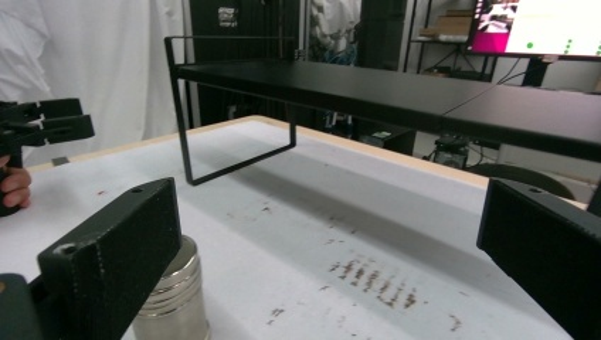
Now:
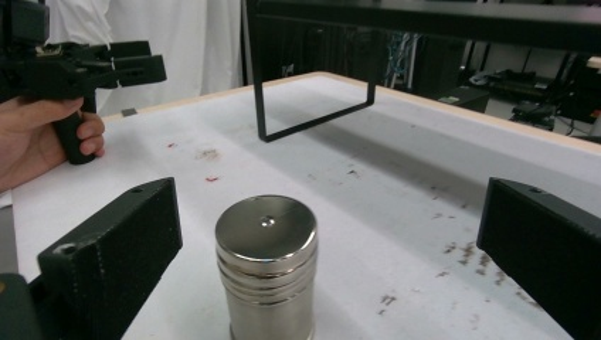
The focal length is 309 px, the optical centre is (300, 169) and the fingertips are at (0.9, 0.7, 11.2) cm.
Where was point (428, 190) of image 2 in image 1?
[327, 220]
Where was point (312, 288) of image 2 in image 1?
[202, 302]
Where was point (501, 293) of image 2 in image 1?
[365, 298]
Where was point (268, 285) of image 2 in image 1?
[159, 298]
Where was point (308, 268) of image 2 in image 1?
[192, 283]
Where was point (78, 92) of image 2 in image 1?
[5, 151]
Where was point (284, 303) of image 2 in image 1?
[173, 313]
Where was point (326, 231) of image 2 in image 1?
[235, 261]
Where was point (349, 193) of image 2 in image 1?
[260, 227]
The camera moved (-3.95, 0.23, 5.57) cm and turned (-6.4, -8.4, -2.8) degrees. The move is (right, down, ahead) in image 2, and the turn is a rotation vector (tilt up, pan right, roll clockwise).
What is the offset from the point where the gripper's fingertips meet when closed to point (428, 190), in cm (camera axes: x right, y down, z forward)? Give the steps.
Match in image 1: (327, 220)
Lens distortion: small
Without the rotation = (327, 220) rotated by (6.4, 8.4, 2.8) degrees = (371, 188)
Shift in x = 371 - 428 = -57 px
Pixels from centre = 371 - 300 = 71 px
Depth = (focal length * move right - pixels from centre * move ahead) / shift = (309 * (-3.95) - 71 * 5.57) / (-57) = (-1220.55 - 395.47) / (-57) = -1616.02 / (-57) = 28.4 cm
Right of the camera: about 11.9 cm
Down from the camera: about 2.0 cm
Offset = (right, down, depth) - fingertips = (11.9, 2.0, 28.4) - (0.9, 0.7, 11.2) = (11.0, 1.3, 17.2) cm
Between the fingers? no
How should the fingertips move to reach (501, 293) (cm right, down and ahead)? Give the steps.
Match in image 1: (365, 298)
Lens distortion: small
Without the rotation = (365, 298) rotated by (6.4, 8.4, 2.8) degrees = (405, 267)
Shift in x = 405 - 501 = -96 px
Pixels from centre = 405 - 300 = 105 px
Depth = (focal length * move right - pixels from centre * move ahead) / shift = (309 * (-3.95) - 105 * 5.57) / (-96) = (-1220.55 - 584.85) / (-96) = -1805.4 / (-96) = 18.8 cm
Right of the camera: about 12.4 cm
Down from the camera: about 7.7 cm
Offset = (right, down, depth) - fingertips = (12.4, 7.7, 18.8) - (0.9, 0.7, 11.2) = (11.5, 7.0, 7.6) cm
Between the fingers? no
